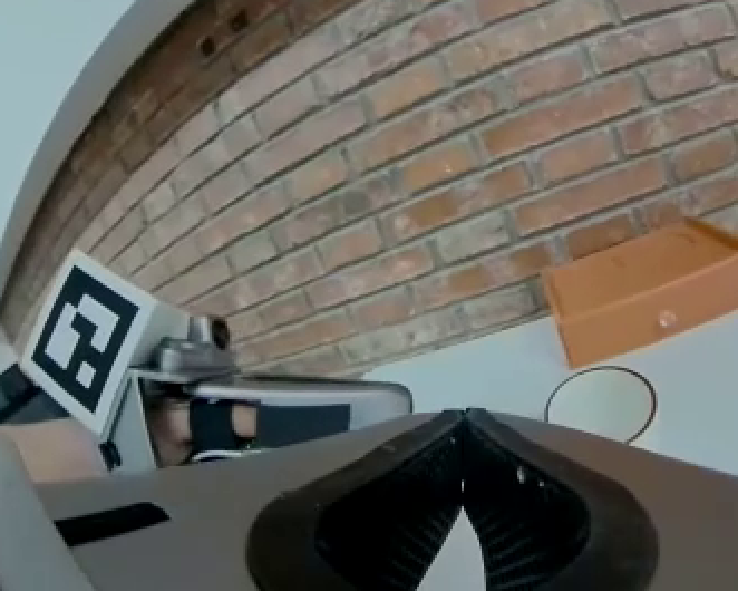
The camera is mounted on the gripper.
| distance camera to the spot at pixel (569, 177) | 378 mm |
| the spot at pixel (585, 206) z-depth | 386 mm |
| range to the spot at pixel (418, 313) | 551 mm |
